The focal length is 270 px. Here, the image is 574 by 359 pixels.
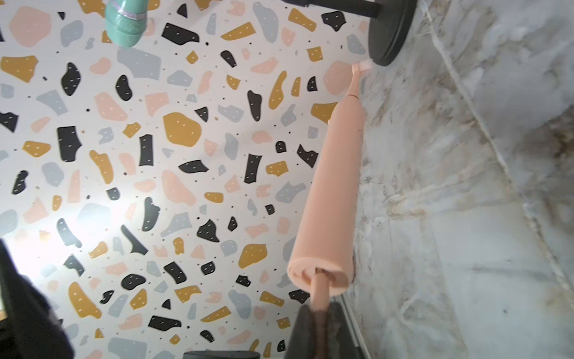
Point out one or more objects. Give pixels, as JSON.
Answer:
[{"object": "pink cable", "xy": [319, 291]}]

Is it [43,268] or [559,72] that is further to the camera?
[43,268]

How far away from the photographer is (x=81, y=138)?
0.511 m

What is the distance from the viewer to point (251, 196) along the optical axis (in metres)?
0.532

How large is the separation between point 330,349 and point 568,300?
115 mm

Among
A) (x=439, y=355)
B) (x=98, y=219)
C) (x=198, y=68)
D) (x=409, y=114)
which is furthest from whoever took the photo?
(x=98, y=219)

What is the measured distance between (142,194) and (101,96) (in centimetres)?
16.8

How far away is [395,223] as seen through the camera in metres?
0.274

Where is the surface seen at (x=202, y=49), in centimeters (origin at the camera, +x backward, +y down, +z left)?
(-47.7, -20.8, 14.1)

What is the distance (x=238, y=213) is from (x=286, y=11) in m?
0.350

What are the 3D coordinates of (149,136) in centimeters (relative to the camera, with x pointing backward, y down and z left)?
(-50.9, -7.1, 23.6)

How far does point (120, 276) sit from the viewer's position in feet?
1.843

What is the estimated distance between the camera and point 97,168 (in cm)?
52.2

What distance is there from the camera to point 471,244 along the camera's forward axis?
16.6cm

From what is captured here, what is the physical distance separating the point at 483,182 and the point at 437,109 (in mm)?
80

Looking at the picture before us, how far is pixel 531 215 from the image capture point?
12.5cm

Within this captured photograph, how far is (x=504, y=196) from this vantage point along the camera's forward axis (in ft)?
0.467

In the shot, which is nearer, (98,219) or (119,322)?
(98,219)
